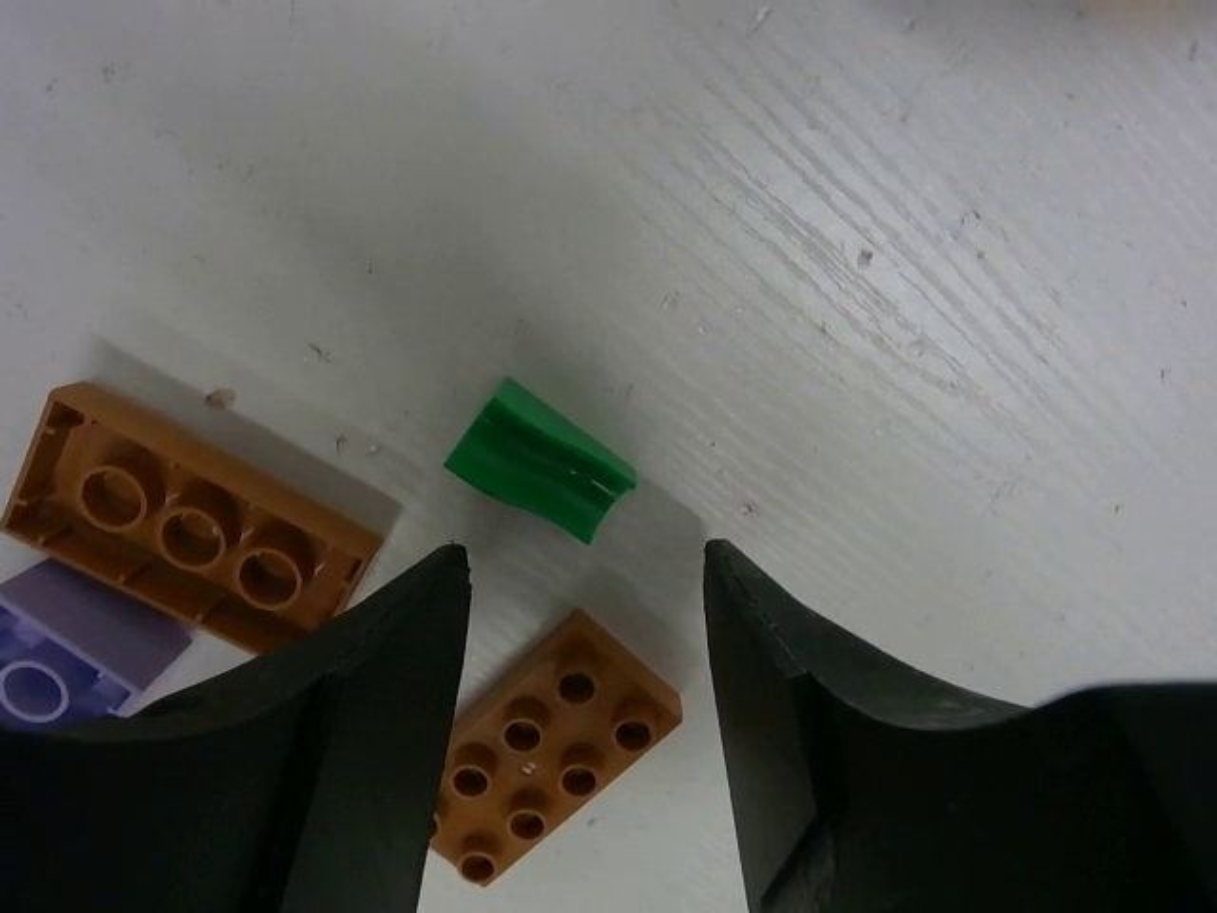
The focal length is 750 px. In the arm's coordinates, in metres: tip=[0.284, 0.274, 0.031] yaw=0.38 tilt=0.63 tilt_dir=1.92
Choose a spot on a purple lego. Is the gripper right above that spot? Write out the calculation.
Purple lego: at (82, 645)
Spot straight below the gripper: (586, 548)
Error right in the picture ≈ -0.092 m
Error up in the picture ≈ -0.010 m
Picture right, in the arm's axes = (cos(yaw), sin(yaw)) = (cos(0.38), sin(0.38)) = (0.929, 0.371)
Picture up, in the arm's axes = (-sin(yaw), cos(yaw)) = (-0.371, 0.929)
Move = error right * picture right + error up * picture up = -0.092 * (0.929, 0.371) + (-0.010) * (-0.371, 0.929) = (-0.082, -0.043) m
New position = tip + move = (0.284, 0.274) + (-0.082, -0.043) = (0.202, 0.231) m
Length of the move = sqrt((-0.082)^2 + (-0.043)^2) = 0.093 m
Lined up (within 0.02 m)? 0.093 >= 0.02, so no
